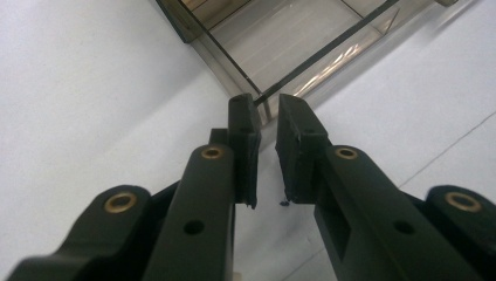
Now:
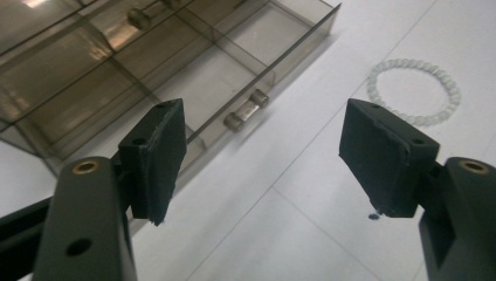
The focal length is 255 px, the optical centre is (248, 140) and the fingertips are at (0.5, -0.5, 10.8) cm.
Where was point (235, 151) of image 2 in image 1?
[431, 40]
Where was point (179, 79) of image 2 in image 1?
out of view
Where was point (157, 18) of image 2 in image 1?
out of view
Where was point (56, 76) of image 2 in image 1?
out of view
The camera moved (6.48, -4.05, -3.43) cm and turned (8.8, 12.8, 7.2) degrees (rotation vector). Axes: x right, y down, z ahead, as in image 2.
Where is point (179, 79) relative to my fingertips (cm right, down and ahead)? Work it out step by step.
Same point in image 1: out of view, so can't triangulate
Estimated depth ≈ 20.3 cm
Right of the camera = (x − centre x) × depth / focal length = (179 − 248) × 20.3 / 255 = -5.5 cm
Down from the camera = (y − centre y) × depth / focal length = (79 − 140) × 20.3 / 255 = -4.9 cm
Offset = (right, down, depth) − fingertips = (-5.5, -4.9, 20.3) − (0.5, -0.5, 10.8) = (-6.0, -4.4, 9.5) cm
Between the fingers? no
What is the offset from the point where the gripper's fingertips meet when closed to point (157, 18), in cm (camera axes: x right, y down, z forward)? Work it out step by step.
Same point in image 1: out of view, so can't triangulate
Estimated depth ≈ 16.4 cm
Right of the camera ≈ -5.9 cm
Down from the camera ≈ -8.0 cm
Offset = (right, down, depth) − fingertips = (-5.9, -8.0, 16.4) − (0.5, -0.5, 10.8) = (-6.4, -7.5, 5.6) cm
Between the fingers? no
